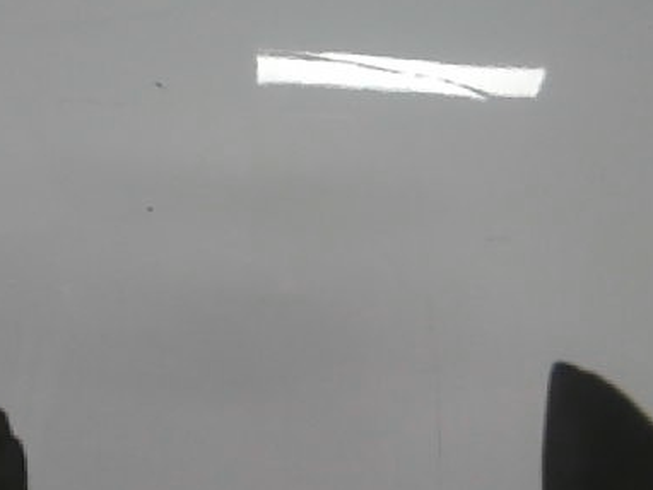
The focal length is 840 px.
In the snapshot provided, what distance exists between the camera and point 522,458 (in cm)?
40.4

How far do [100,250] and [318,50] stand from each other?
5.39 inches

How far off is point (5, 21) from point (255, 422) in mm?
219

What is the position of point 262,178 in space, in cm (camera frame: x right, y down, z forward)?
(-2.9, -3.1, 38.5)

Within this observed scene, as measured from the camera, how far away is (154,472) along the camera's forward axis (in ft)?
1.326

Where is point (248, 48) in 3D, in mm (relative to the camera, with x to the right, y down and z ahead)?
(-35, -89, 377)

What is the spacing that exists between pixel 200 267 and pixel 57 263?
6.8cm

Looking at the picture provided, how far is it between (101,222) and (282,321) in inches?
3.80

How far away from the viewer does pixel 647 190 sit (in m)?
0.385

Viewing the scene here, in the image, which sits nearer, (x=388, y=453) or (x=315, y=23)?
(x=315, y=23)

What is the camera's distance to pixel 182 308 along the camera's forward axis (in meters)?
0.393

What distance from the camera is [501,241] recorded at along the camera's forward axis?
0.388m

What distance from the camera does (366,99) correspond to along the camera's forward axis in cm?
38.0

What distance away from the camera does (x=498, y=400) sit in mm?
400

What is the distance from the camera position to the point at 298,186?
0.385 meters

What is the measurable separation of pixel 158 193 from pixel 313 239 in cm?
7.5

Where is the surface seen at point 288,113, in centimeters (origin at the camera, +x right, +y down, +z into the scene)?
(-1.7, -6.0, 38.1)

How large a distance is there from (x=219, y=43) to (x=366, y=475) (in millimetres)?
214

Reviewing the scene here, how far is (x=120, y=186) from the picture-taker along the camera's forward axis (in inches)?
15.18
